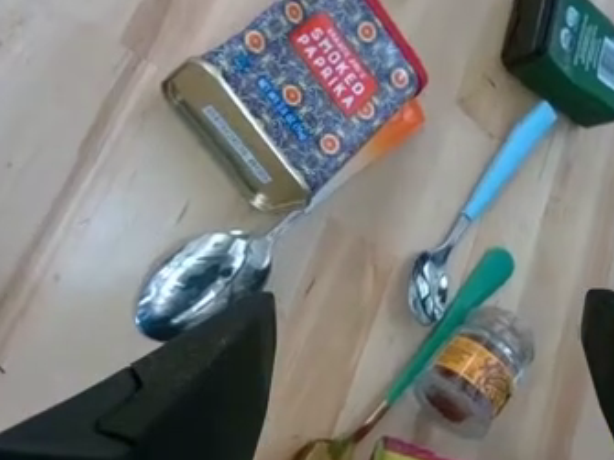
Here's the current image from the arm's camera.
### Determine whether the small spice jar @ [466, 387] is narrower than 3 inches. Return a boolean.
true

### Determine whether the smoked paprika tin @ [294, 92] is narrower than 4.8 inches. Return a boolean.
true

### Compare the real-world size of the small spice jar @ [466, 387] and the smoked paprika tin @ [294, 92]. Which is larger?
the smoked paprika tin

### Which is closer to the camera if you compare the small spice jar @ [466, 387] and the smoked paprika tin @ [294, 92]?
the smoked paprika tin

